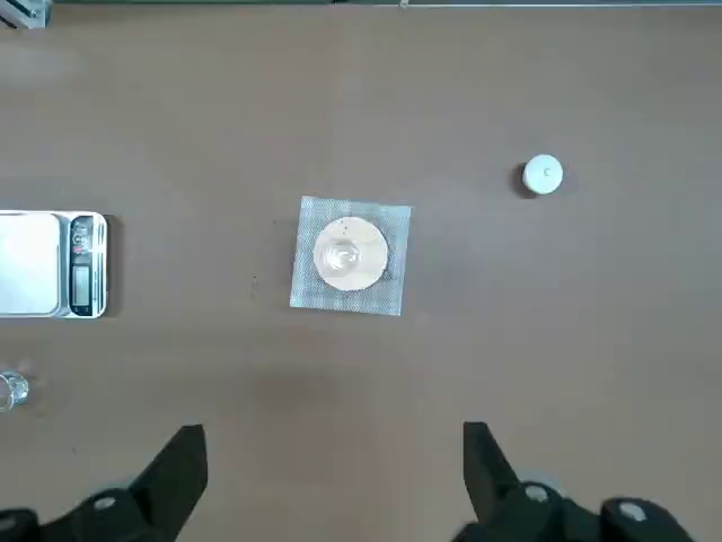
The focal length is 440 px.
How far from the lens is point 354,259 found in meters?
0.484

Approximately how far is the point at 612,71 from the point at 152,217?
2.255 feet

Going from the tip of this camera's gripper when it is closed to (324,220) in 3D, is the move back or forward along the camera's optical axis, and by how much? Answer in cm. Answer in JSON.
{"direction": "forward", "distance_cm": 34.1}

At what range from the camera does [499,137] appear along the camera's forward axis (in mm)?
619

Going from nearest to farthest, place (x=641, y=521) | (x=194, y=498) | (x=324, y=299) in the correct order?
(x=641, y=521)
(x=194, y=498)
(x=324, y=299)

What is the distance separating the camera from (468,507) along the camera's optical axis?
623mm

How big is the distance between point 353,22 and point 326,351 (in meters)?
0.472

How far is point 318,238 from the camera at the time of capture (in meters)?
0.490

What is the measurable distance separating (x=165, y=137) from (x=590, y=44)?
621 millimetres

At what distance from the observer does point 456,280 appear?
0.621m

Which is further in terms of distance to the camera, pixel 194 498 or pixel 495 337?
pixel 495 337

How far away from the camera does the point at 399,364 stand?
2.043 ft

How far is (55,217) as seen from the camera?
592 millimetres

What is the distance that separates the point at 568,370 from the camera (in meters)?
0.621

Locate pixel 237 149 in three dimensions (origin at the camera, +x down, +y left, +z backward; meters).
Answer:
(-0.176, 0.178, -0.622)

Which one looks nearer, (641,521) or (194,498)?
(641,521)

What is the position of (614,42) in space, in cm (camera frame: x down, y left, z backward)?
(-32.8, -35.8, -61.6)

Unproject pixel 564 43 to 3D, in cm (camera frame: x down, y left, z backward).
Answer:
(-32.7, -28.8, -61.7)

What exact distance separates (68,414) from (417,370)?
50.9 cm

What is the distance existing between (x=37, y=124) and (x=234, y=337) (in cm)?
41.6

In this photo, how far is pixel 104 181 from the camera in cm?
62.3

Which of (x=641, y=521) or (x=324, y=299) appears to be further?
(x=324, y=299)

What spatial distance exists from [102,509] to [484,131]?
62.6cm

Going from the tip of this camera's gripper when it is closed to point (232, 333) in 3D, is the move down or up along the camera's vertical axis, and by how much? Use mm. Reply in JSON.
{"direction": "down", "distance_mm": 32}

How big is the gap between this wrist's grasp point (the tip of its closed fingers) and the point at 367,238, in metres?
0.346

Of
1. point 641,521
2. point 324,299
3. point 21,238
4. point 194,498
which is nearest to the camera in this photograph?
point 641,521

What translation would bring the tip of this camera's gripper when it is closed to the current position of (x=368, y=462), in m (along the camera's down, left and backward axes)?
(0.217, -0.017, -0.469)
